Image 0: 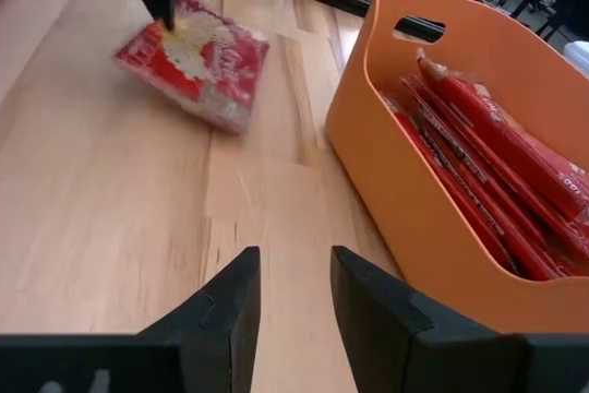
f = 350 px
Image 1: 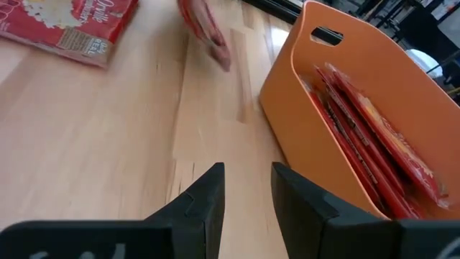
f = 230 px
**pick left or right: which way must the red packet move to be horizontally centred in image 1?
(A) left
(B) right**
(A)

